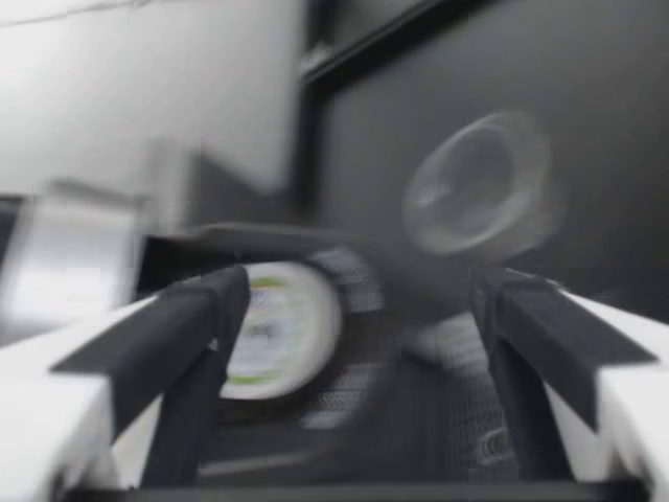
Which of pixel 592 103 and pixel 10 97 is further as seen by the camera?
pixel 10 97

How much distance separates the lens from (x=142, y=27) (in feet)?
2.37

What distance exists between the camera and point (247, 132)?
2.436 feet

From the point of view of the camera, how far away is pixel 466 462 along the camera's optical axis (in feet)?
1.46

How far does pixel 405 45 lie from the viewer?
0.64 metres

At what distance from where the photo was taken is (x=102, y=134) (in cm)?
64.3

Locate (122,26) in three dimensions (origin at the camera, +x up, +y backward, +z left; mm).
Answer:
(235, -707, 247)

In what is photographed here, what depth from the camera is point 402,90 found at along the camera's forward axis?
2.045 feet

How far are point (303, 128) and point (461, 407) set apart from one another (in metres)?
0.37

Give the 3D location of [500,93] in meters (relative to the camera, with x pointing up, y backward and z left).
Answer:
(0.125, -0.542, -0.117)

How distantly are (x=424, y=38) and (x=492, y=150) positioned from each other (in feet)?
0.53

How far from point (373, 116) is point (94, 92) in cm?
27.6

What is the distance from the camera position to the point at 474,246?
1.695 ft

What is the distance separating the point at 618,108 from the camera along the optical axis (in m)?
0.47

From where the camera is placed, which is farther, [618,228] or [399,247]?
[399,247]

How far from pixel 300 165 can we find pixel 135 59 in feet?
0.68

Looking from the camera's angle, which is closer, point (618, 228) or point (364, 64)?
point (618, 228)

